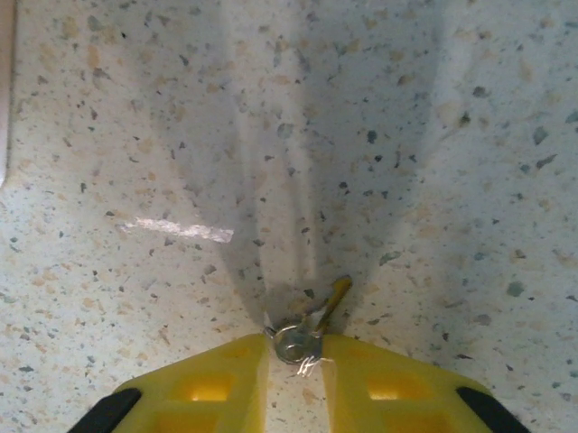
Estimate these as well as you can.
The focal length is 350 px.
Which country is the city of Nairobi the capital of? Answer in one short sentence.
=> Nairobi is the capital of Kenya.
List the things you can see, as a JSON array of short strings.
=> ["yellow gripper fingers", "small shiny metallic object", "shiny clear strip", "speckled surface", "pale edge of an object"]
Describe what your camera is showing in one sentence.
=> My yellow gripper fingers are at a small, shiny metallic object above a pale speckled surface, with a thin shiny strip lying nearby.
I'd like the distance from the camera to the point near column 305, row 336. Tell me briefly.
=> Somewhere near 9.0cm.
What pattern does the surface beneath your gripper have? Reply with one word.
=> Speckled
